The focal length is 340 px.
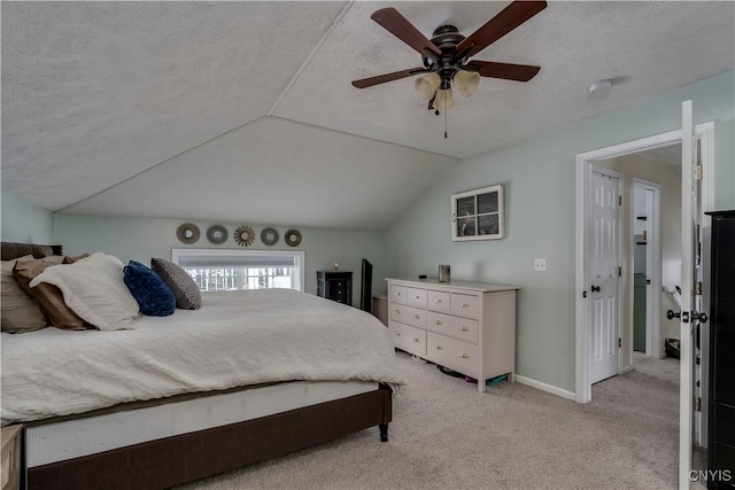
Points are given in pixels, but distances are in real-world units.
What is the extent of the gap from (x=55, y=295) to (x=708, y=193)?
12.2 ft

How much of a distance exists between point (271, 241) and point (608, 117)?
387 cm

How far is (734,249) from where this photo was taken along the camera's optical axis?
165 cm

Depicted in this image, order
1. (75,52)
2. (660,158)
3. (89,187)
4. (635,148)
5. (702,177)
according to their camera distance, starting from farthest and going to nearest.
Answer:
(660,158)
(89,187)
(635,148)
(702,177)
(75,52)

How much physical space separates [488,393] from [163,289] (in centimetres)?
267

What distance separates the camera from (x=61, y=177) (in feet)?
8.66

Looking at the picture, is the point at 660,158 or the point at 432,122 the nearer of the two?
the point at 432,122

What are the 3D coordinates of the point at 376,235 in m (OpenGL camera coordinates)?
(0.14, 0.15, -5.42)

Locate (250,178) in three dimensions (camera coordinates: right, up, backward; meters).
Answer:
(-1.25, 0.71, -3.62)

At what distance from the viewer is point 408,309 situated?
12.8 ft

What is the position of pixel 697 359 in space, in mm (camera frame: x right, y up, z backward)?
(1925, -670, -1967)

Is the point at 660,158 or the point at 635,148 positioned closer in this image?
the point at 635,148

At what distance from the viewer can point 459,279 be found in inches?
156

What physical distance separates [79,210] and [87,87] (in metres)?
2.49

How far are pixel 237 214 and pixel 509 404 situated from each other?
3.54 meters

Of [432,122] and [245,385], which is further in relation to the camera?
[432,122]

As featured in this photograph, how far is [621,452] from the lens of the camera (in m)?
2.04

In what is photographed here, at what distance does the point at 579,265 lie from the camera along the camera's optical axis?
110 inches

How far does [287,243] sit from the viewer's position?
4.70 meters

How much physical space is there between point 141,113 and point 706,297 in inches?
144

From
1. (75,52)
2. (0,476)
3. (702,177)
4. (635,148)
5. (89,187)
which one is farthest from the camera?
(89,187)

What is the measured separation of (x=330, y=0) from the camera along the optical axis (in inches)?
59.1

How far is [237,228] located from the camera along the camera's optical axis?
172 inches
